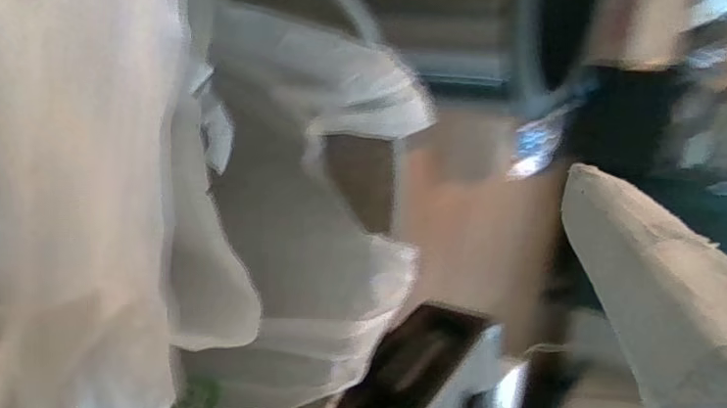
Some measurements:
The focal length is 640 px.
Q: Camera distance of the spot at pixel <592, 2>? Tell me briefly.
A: The spot at pixel <592, 2> sits about 50.7 centimetres away.
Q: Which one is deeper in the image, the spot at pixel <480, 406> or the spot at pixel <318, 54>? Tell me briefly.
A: The more distant is the spot at pixel <480, 406>.
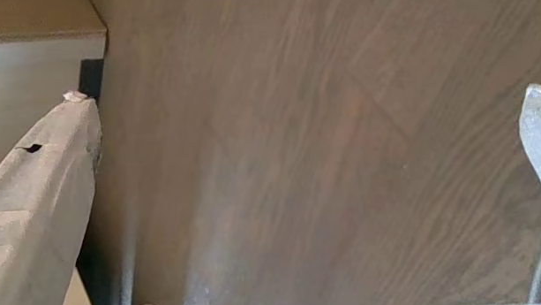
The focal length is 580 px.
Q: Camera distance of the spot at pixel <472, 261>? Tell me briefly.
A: The spot at pixel <472, 261> sits about 58.6 centimetres away.
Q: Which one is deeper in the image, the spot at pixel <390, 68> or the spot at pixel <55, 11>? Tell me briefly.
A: The more distant is the spot at pixel <55, 11>.
